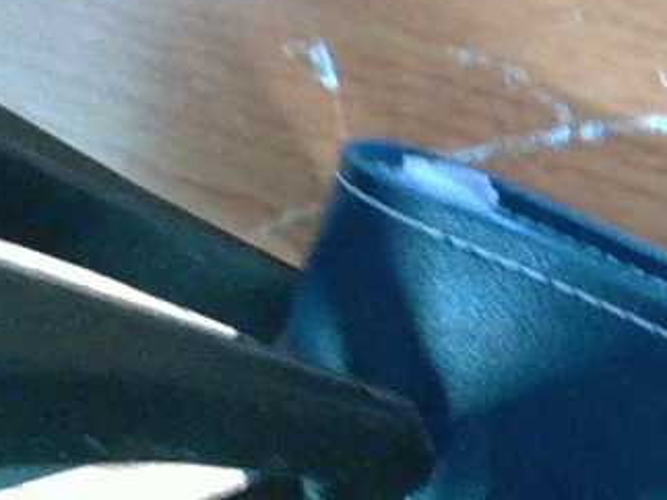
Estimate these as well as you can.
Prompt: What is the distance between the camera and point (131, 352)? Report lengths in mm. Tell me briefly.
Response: I'd estimate 71 mm.

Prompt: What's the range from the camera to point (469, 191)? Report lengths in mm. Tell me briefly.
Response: It's roughly 95 mm from the lens.

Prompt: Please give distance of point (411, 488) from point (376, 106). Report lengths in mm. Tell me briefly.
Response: Estimated: 51 mm.

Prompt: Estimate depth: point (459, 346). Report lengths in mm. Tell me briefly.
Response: Around 91 mm.

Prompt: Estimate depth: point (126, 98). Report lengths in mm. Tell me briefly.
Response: Its depth is about 134 mm.

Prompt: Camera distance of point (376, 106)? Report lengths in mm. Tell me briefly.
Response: About 111 mm from the camera.

